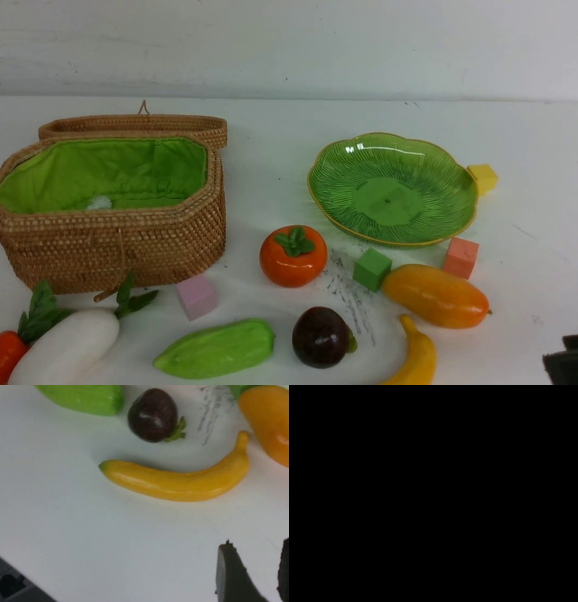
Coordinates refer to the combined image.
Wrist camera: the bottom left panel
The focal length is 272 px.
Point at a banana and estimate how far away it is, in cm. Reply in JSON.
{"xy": [178, 481], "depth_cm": 30.7}
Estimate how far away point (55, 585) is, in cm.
33.4
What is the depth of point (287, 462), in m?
0.301
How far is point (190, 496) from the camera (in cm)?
30.9
